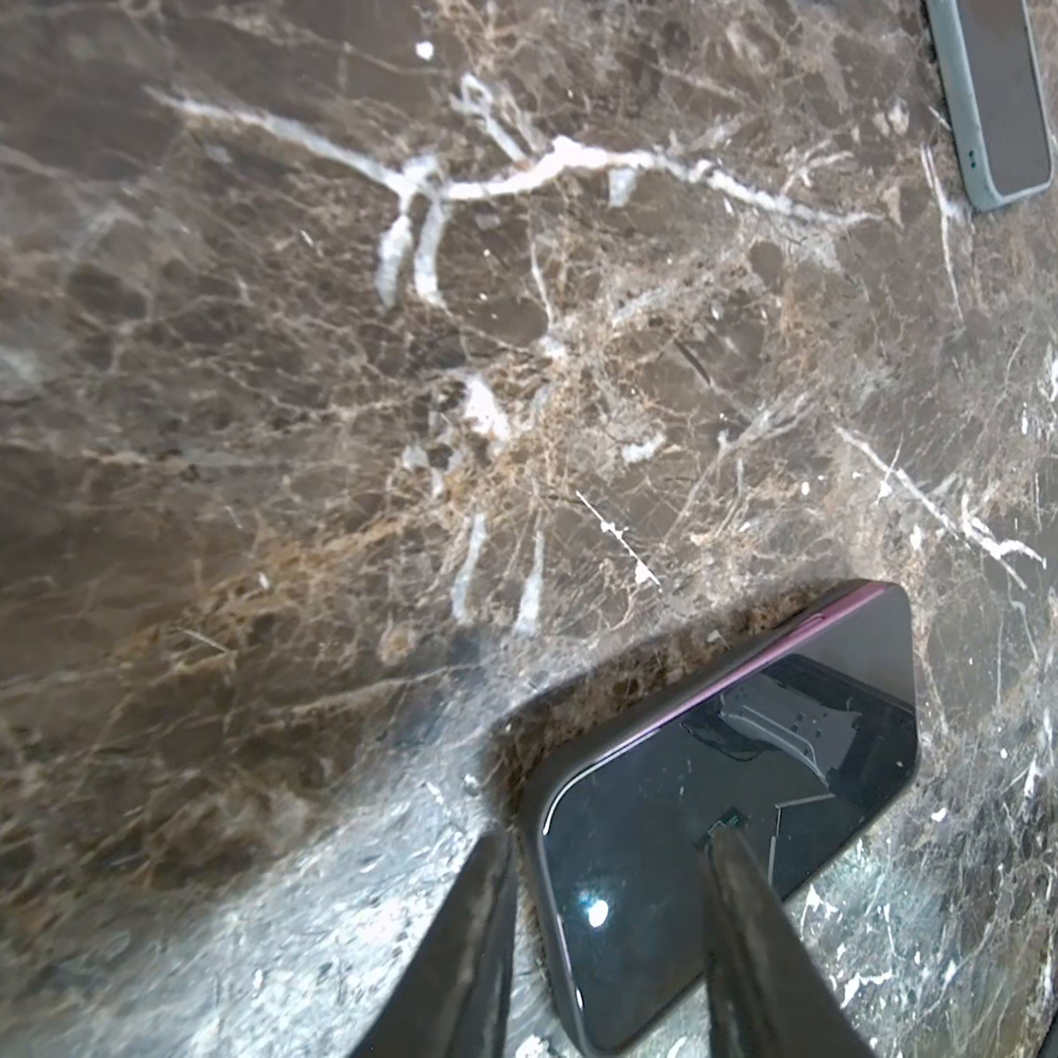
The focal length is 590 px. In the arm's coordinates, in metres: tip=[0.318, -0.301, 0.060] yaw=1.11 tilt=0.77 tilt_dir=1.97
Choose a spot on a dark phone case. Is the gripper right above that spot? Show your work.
Dark phone case: at (612, 736)
Going straight down, the gripper lands at: (484, 785)
Gap right in the image: about 0.028 m
Gap up in the image: about 0.009 m
Image right, in the arm's axes = (cos(yaw), sin(yaw)) = (cos(1.11), sin(1.11)) = (0.445, 0.896)
Image up, in the arm's axes = (-sin(yaw), cos(yaw)) = (-0.896, 0.445)
Move = gap right * image right + gap up * image up = 0.028 * (0.445, 0.896) + 0.009 * (-0.896, 0.445) = (0.004, 0.029) m
Goal = tip + move = (0.318, -0.301) + (0.004, 0.029) = (0.322, -0.272) m
Distance to move = sqrt(0.004^2 + 0.029^2) = 0.029 m
Lined up (within 0.02 m)? 0.029 >= 0.02, so no
